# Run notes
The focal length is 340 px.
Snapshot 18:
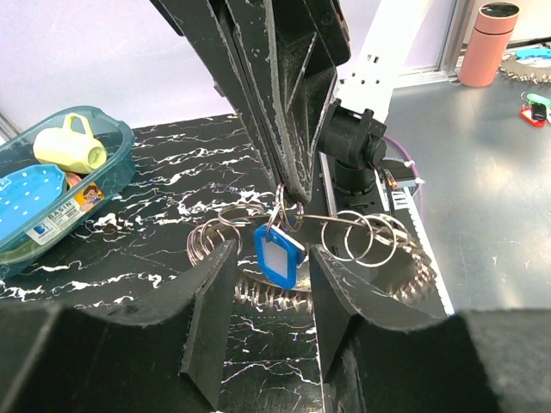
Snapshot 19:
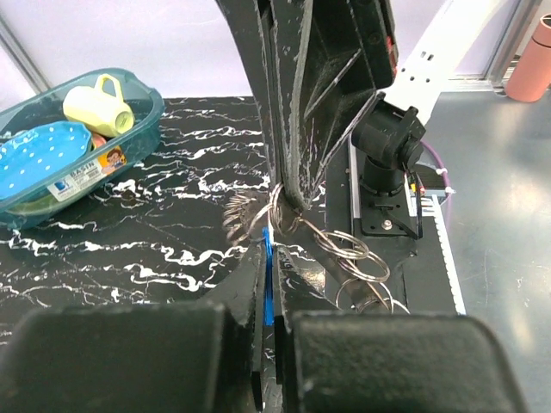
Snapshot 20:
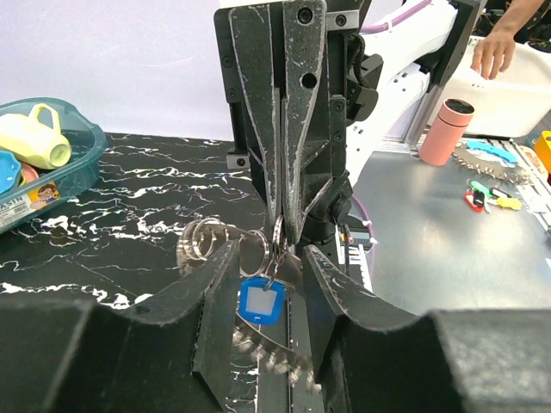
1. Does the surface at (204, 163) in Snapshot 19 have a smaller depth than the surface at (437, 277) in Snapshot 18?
nope
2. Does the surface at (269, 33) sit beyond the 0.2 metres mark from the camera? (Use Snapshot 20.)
nope
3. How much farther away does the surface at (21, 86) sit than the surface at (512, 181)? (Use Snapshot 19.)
0.249 metres
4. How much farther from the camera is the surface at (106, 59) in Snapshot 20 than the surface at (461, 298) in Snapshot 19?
0.252 metres
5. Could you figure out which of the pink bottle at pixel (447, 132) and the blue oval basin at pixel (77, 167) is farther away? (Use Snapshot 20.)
the pink bottle
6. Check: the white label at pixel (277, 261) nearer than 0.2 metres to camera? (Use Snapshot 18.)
yep
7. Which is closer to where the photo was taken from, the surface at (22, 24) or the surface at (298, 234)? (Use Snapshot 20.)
the surface at (298, 234)
